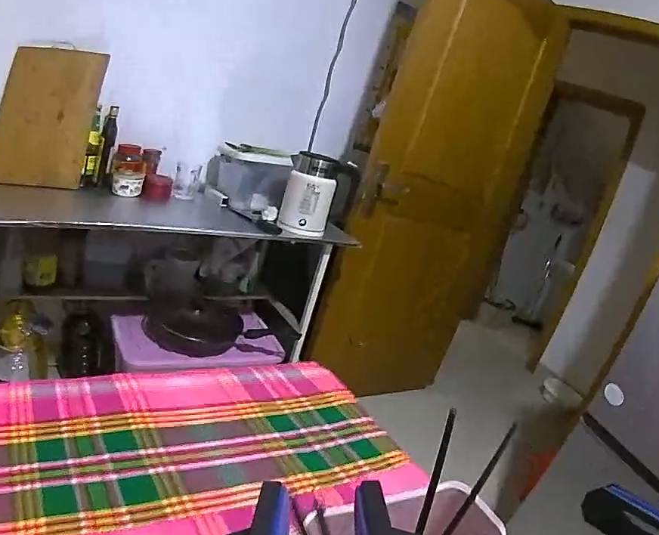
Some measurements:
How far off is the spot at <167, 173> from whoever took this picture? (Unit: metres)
1.5
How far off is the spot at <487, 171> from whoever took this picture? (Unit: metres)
1.8
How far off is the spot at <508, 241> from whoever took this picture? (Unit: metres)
3.6
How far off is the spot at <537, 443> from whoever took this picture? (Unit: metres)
2.1
